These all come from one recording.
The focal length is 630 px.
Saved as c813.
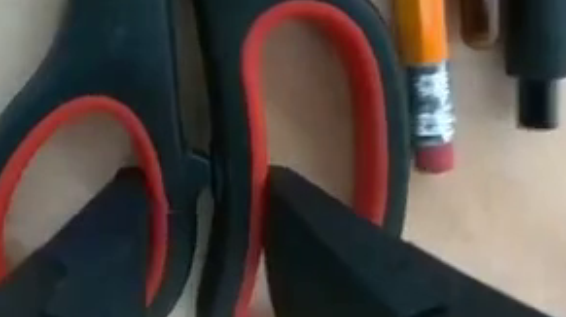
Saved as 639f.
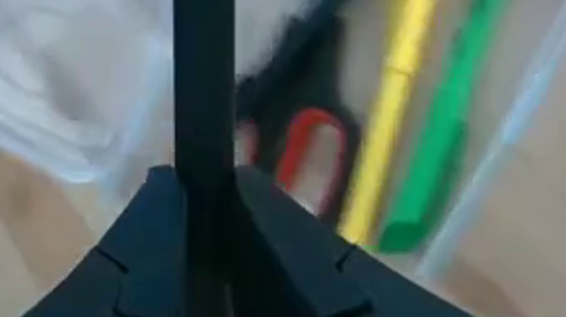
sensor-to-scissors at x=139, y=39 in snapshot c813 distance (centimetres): 8.2
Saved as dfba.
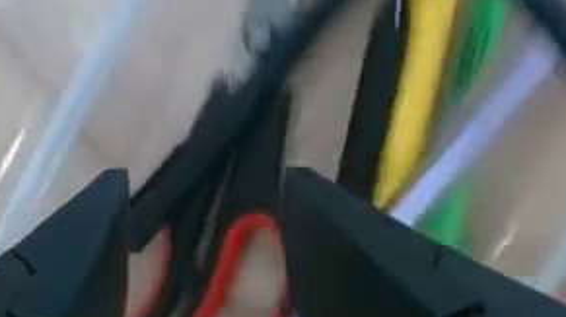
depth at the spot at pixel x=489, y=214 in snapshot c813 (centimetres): 10.8
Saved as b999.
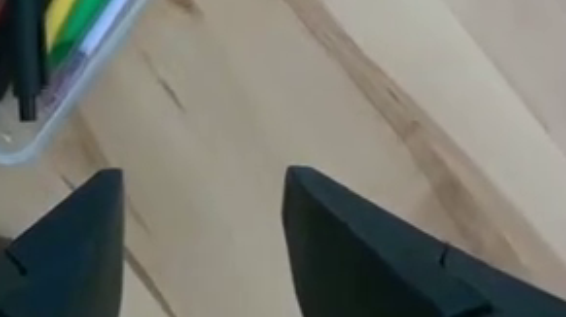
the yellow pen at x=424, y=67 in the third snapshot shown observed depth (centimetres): 18.2
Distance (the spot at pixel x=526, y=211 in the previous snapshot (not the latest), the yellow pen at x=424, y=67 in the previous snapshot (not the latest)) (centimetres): 4.6
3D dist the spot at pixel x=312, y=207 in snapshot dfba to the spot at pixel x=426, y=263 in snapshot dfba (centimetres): 2.1
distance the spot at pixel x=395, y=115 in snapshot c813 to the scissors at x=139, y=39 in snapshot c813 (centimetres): 4.0
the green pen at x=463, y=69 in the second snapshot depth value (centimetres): 23.5
